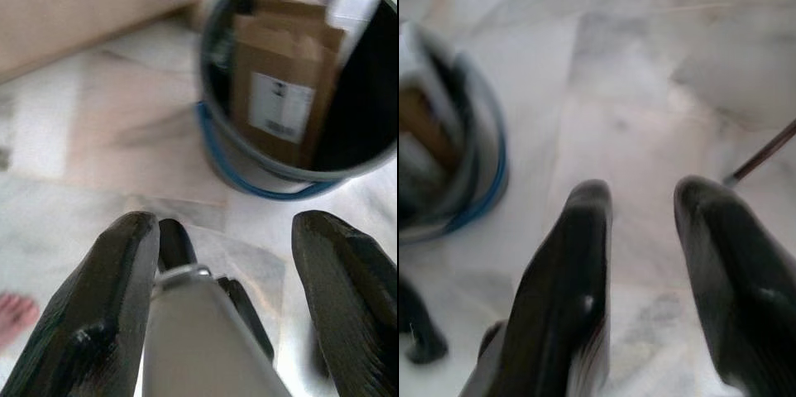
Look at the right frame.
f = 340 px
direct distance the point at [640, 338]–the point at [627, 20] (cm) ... 66.3
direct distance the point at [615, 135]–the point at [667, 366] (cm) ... 46.2
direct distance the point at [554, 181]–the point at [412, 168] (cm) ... 24.8
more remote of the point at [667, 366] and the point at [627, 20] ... point at [627, 20]
